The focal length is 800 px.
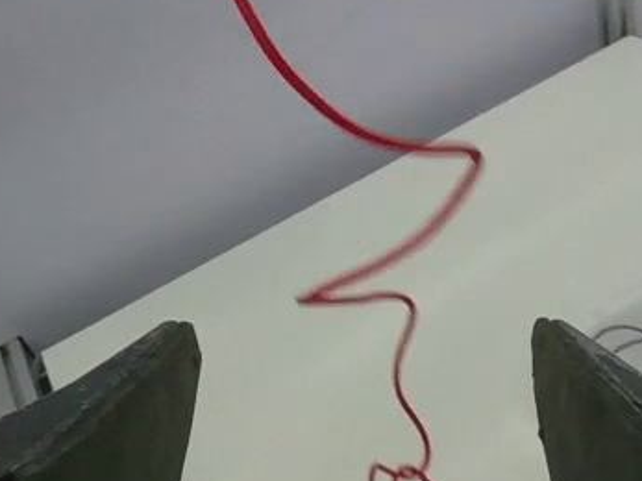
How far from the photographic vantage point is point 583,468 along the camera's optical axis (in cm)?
11.2

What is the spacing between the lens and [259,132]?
0.776m

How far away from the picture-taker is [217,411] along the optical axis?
612 millimetres

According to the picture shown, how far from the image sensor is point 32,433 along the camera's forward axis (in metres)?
0.093

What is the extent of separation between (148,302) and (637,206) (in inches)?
17.31

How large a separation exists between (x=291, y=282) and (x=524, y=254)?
20.2 centimetres

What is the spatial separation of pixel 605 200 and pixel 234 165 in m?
0.347

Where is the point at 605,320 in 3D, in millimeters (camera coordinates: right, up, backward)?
(174, -49, -475)

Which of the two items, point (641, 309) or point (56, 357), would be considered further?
point (56, 357)

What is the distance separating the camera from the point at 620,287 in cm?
59.4

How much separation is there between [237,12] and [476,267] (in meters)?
0.307

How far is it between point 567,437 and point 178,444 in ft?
0.211

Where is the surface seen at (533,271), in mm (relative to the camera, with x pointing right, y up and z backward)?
(172, -25, -634)

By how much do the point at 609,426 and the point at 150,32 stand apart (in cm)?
64.8

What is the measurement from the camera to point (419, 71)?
829 millimetres

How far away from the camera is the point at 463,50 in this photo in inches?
33.12

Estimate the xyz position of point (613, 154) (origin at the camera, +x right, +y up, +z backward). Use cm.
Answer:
(27.1, 7.9, -72.2)

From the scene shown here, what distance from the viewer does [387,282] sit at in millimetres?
672

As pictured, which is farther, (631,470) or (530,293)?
(530,293)

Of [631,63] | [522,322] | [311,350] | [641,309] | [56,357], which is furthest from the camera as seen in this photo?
[631,63]

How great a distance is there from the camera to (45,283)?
0.750 metres

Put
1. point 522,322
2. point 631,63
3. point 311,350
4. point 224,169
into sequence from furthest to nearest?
point 631,63
point 224,169
point 311,350
point 522,322

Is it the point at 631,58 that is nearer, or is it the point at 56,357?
the point at 56,357
